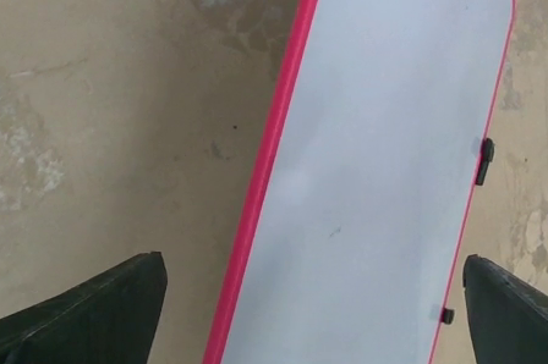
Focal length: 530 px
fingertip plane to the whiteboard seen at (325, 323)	0.043 m
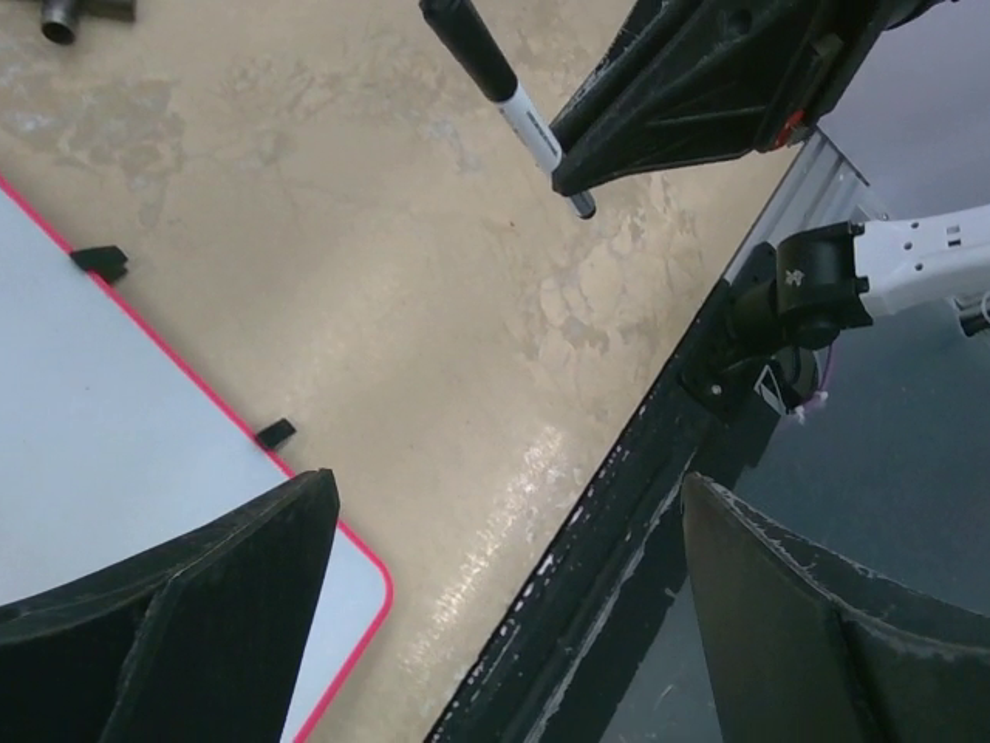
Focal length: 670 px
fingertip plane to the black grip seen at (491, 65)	0.103 m
